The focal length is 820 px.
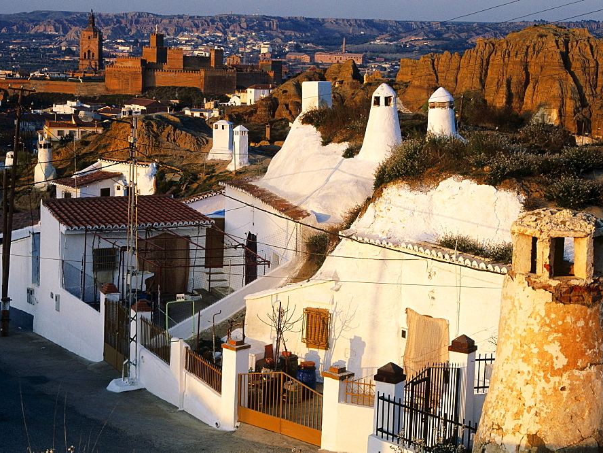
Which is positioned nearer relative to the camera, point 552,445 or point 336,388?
point 552,445

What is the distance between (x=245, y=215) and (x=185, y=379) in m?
8.63

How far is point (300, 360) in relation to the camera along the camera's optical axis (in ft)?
53.7

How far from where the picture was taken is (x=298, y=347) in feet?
54.0

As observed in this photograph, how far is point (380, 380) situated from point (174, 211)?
1278cm

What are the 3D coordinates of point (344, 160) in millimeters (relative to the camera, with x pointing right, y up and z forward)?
(1141, 1753, 21760)

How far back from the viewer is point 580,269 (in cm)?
618

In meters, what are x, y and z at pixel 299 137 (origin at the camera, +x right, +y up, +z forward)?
(-0.05, 2.78, 25.55)

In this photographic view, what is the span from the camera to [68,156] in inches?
2241

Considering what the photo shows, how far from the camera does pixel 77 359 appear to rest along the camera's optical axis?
18.8 meters

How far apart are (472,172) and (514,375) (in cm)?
1051

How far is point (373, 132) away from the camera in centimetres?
2116

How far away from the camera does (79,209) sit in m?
21.3

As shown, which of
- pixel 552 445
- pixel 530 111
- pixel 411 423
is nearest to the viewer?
pixel 552 445

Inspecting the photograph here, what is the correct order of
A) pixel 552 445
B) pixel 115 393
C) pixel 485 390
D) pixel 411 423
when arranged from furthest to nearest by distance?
pixel 115 393 → pixel 485 390 → pixel 411 423 → pixel 552 445

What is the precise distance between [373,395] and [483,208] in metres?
4.88

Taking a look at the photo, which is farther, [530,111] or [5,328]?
[530,111]

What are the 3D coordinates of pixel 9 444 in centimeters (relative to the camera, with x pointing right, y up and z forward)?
(-437, -326, 1227)

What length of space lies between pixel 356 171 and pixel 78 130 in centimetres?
5902

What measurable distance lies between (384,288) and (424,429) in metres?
6.53

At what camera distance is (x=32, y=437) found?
1260 cm

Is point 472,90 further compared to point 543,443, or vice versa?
point 472,90

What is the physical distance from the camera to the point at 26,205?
1659 inches
